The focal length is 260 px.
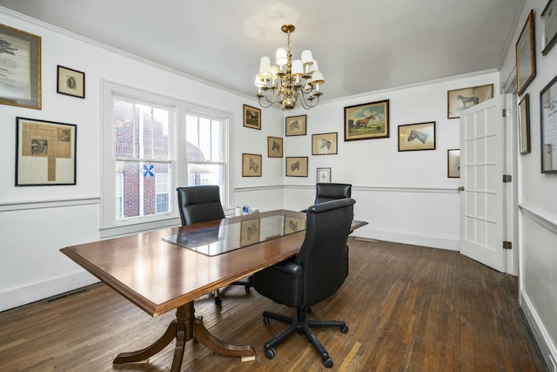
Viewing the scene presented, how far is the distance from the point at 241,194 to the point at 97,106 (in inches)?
94.3

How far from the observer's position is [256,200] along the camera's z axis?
4816 mm

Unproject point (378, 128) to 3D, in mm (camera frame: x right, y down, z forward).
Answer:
(1707, -984, 4383)

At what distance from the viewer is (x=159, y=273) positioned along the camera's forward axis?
3.87ft

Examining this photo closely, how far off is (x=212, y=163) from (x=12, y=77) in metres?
2.30

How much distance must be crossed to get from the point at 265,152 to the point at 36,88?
333 centimetres

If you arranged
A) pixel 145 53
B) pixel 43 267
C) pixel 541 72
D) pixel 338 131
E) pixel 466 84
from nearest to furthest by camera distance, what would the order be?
pixel 541 72 → pixel 43 267 → pixel 145 53 → pixel 466 84 → pixel 338 131

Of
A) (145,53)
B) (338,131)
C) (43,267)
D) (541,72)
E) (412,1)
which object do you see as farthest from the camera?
(338,131)

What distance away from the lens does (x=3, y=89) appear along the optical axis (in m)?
2.20

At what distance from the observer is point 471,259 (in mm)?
3400

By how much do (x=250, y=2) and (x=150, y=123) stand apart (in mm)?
1980

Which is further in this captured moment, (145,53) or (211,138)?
(211,138)

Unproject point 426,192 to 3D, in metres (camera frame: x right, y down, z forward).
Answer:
(2.31, 0.10, 4.01)

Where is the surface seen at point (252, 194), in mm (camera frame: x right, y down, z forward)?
(-475, 161, 4734)

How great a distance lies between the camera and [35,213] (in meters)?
2.38

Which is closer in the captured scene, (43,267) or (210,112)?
(43,267)

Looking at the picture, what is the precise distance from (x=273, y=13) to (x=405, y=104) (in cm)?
287

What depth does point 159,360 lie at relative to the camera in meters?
1.61

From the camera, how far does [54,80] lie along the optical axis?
8.09 ft

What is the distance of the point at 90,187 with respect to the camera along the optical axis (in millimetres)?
2719

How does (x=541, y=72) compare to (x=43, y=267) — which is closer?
(x=541, y=72)

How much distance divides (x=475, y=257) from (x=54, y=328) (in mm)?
4500

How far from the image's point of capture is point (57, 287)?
98.2 inches
